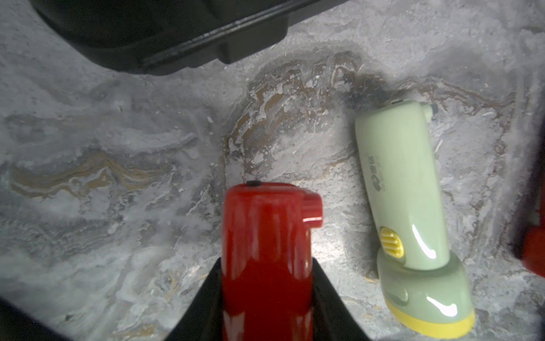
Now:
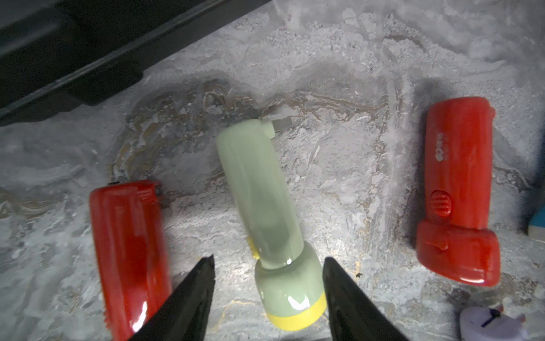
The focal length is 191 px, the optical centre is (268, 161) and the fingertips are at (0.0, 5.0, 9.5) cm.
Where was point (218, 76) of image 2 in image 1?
[351, 48]
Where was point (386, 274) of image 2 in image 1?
[486, 281]
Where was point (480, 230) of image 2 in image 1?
out of view
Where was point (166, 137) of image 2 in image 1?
[289, 112]
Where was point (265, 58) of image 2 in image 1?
[402, 34]
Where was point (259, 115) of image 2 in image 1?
[387, 98]
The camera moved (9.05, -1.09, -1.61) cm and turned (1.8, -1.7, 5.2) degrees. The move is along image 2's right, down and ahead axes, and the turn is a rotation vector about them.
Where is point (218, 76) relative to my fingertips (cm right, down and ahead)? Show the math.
Same point in image 1: (351, 48)
Lens distortion: small
Without the rotation = (351, 48) rotated by (-1.8, 1.7, -5.2) degrees = (346, 47)
Shift in x = 346 − 218 = 128 px
Pixels from centre = 346 − 268 = 78 px
Depth = (focal length × move right − pixels from centre × move ahead) / shift = (191 × 9.05 − 78 × (-1.61)) / 128 = (1728.55 − (-125.58)) / 128 = 1854.13 / 128 = 14.5 cm
Right of the camera ≈ -3.8 cm
Down from the camera ≈ -6.1 cm
From the fingertips = (right, down, depth) − fingertips = (-3.8, -6.1, 14.5) − (0.0, 5.0, 9.5) = (-3.8, -11.1, 5.0) cm
Between the fingers? no
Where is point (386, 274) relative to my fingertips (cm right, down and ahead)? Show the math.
Same point in image 1: (486, 281)
Lens distortion: small
Without the rotation = (486, 281) rotated by (-1.8, 1.7, -5.2) degrees = (515, 272)
Shift in x = 515 − 386 = 129 px
Pixels from centre = 515 − 268 = 247 px
Depth = (focal length × move right − pixels from centre × move ahead) / shift = (191 × 9.05 − 247 × (-1.61)) / 129 = (1728.55 − (-397.67)) / 129 = 2126.22 / 129 = 16.5 cm
Right of the camera ≈ 10.2 cm
Down from the camera ≈ 9.2 cm
From the fingertips = (right, down, depth) − fingertips = (10.2, 9.2, 16.5) − (0.0, 5.0, 9.5) = (10.2, 4.2, 7.0) cm
Between the fingers? no
